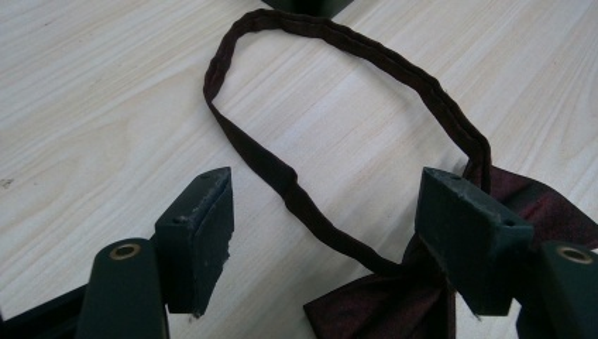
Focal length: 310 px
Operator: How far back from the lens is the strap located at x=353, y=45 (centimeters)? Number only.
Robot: 18.0
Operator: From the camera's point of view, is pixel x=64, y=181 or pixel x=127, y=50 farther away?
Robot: pixel x=127, y=50
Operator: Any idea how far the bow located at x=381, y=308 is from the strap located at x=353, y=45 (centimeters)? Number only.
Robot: 14.1
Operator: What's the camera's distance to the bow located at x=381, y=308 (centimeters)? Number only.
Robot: 12.3
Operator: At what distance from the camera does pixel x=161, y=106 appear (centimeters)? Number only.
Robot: 16.3
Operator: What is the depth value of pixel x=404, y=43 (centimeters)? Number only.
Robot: 19.1
